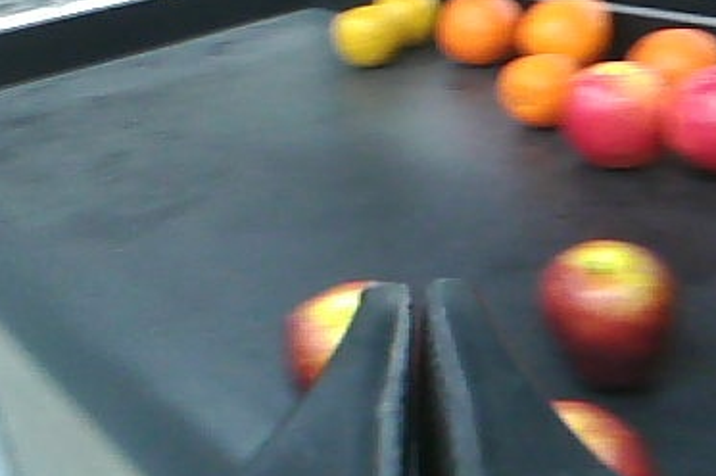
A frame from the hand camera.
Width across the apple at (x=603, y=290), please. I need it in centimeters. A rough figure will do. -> About 7 centimeters.
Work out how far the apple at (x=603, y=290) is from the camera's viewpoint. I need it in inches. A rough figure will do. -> About 20 inches.
